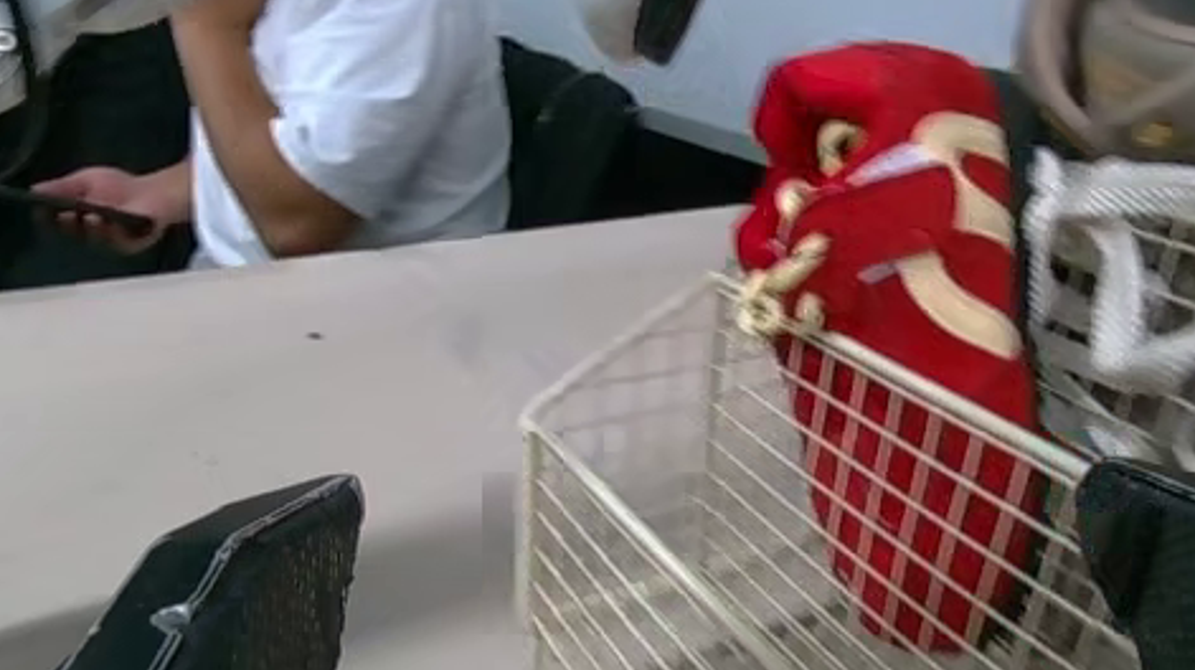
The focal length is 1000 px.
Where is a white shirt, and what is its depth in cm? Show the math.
Location: (376, 41)
Endpoints: (274, 99), (498, 46)
Size in pixels = √((498 - 274)² + (99 - 46)²) = 230 px
Actual size ≈ 20.5 cm
Depth = focal length × actual size / size in pixels = 1000 × 20.5 / 230 = 89.1 cm
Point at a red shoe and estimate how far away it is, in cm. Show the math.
Location: (879, 237)
Endpoints: (858, 46), (919, 649)
Size in pixels = √((919 - 858)² + (649 - 46)²) = 606 px
Actual size ≈ 15.5 cm
Depth = focal length × actual size / size in pixels = 1000 × 15.5 / 606 = 25.6 cm
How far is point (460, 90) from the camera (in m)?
0.892
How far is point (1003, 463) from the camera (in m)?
0.226
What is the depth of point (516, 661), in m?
0.334
